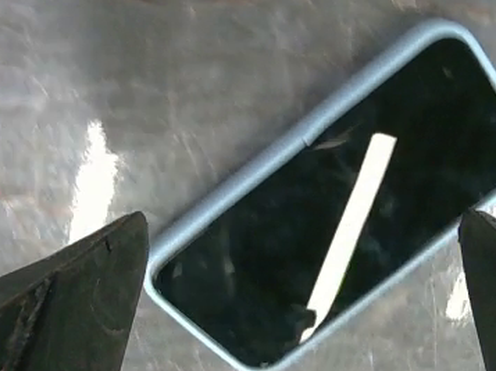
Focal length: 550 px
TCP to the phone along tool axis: 3.9 centimetres
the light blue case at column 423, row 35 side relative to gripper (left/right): right
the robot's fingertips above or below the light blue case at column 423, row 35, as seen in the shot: below
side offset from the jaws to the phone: right by 2.3 centimetres
